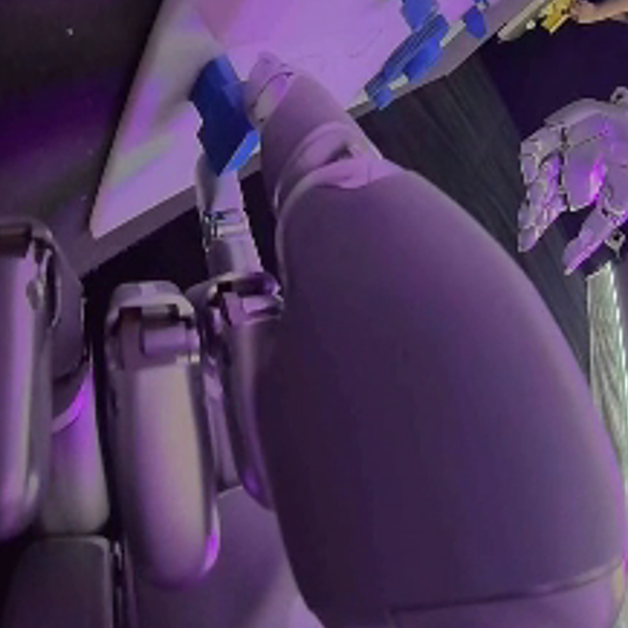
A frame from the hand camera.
The point at [99, 209] and the point at [56, 50] differ in depth, and the closer of them is the point at [56, 50].
From where the picture was taken, the point at [371, 65] is about 23.8 cm away.
The image puts the point at [27, 53] at a depth of 6.3 cm.
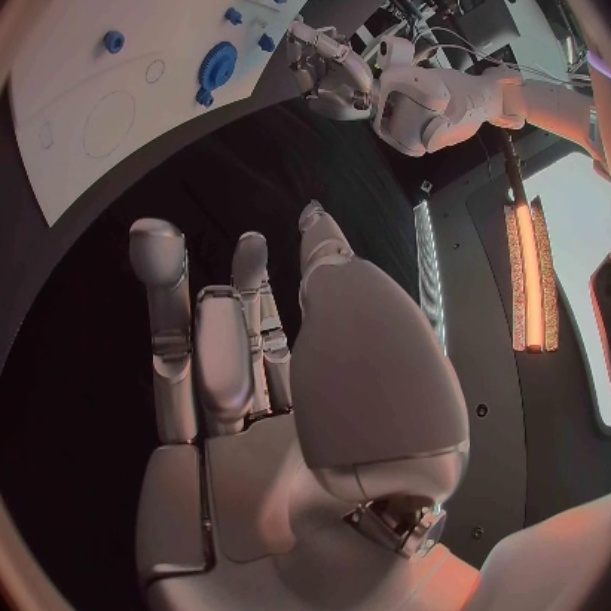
The point at [419, 179] and the point at [176, 179] differ in depth, and the closer of them is the point at [176, 179].
From where the picture was taken, the point at [452, 208] is about 187.7 cm away.
The image puts the point at [466, 266] at a depth of 143.4 cm.
